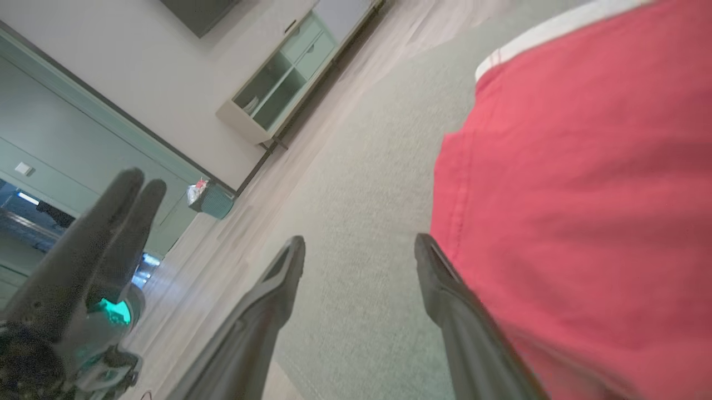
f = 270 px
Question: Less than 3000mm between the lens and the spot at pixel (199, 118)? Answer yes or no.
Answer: Yes.

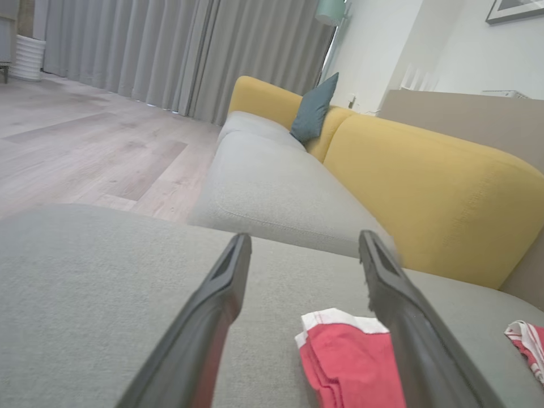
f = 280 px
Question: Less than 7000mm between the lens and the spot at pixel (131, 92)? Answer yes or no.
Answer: Yes.

